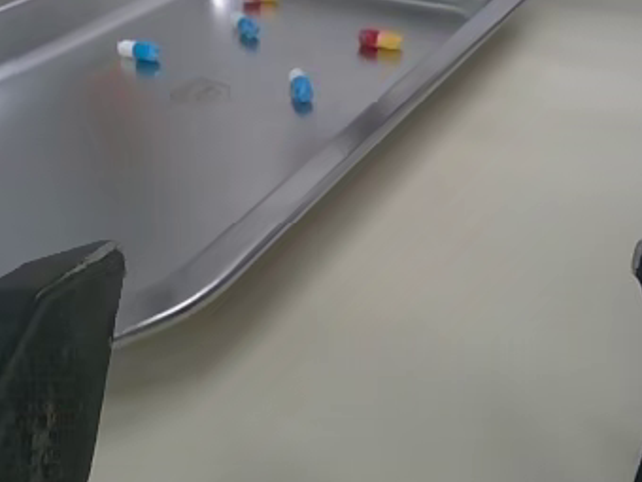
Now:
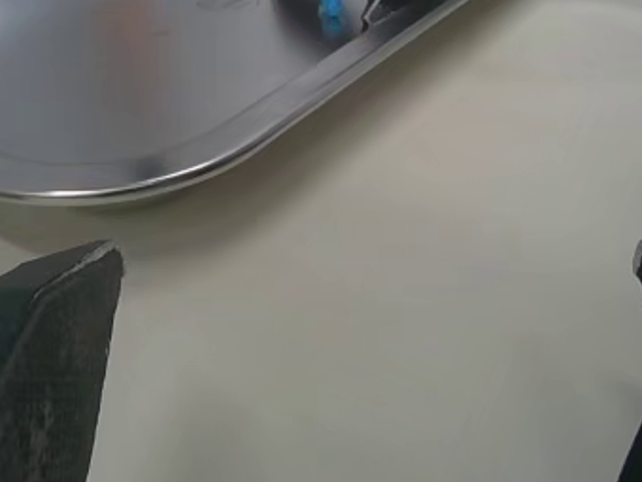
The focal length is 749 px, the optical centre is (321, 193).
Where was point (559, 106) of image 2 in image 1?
[527, 196]
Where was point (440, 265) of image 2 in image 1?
[416, 386]
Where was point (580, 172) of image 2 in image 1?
[549, 271]
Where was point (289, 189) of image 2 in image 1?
[267, 309]
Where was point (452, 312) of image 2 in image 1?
[429, 440]
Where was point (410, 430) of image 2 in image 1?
out of view
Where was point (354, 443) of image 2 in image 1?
out of view
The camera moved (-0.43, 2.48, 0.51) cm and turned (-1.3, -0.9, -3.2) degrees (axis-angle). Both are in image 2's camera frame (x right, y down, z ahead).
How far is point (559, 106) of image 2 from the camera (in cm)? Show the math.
Match in image 1: (527, 196)
Lens distortion: small
Corrected for the turn = (527, 196) rotated by (1.3, 0.9, 3.2) degrees = (540, 191)
Disparity in y = 191 - 106 = 85 px
Pixels from centre = 191 - 193 = -2 px
Depth = (focal length · move down - pixels from centre · move ahead) / disparity = (749 · 2.48 - (-2) · 0.51) / 85 = (1857.52 - (-1.02)) / 85 = 1858.54 / 85 = 21.9 cm
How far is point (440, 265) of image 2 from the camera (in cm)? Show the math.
Match in image 1: (416, 386)
Lens distortion: small
Corrected for the turn = (416, 386) rotated by (1.3, 0.9, 3.2) degrees = (417, 374)
Disparity in y = 374 - 265 = 109 px
Pixels from centre = 374 - 193 = 181 px
Depth = (focal length · move down - pixels from centre · move ahead) / disparity = (749 · 2.48 - 181 · 0.51) / 109 = (1857.52 - 92.31) / 109 = 1765.21 / 109 = 16.2 cm
